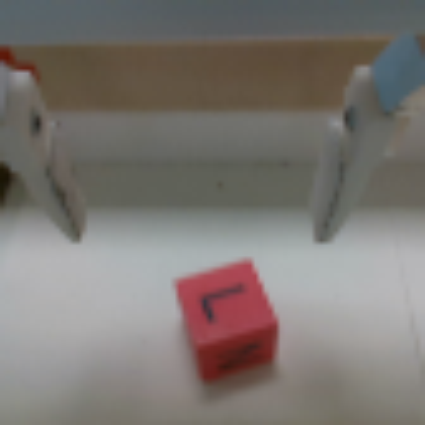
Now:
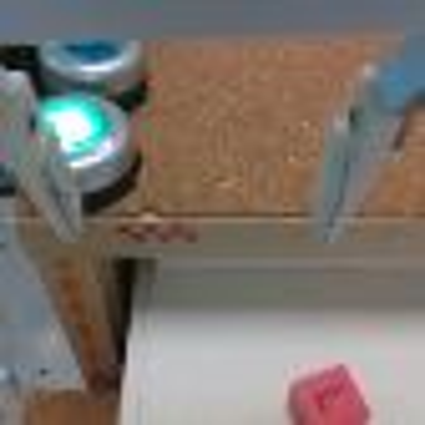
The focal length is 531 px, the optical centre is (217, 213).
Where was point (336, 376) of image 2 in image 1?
[237, 275]
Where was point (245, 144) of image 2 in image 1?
out of view
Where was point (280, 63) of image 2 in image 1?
out of view
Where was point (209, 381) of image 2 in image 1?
[83, 290]
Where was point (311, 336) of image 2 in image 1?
[231, 240]
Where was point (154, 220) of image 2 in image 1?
out of view
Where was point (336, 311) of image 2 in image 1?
[270, 211]
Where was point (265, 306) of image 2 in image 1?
[177, 203]
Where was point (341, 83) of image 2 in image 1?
out of view
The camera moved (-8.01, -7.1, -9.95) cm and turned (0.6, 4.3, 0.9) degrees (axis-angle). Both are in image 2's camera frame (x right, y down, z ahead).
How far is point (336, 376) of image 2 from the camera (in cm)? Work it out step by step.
In image 1: (237, 275)
Lens distortion: small
Without the rotation = (237, 275) rotated by (-0.6, -4.3, -0.9) degrees = (198, 281)
Disparity in x = 198 - 336 = -138 px
Pixels from centre = 198 - 217 = -19 px
Depth = (focal length * move right - pixels from centre * move ahead) / disparity = (531 * (-8.01) - (-19) * (-9.95)) / (-138) = (-4253.31 - 189.05) / (-138) = -4442.36 / (-138) = 32.2 cm
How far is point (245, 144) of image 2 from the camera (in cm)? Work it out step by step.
In image 1: out of view, so can't triangulate
Depth ~ 34.9 cm
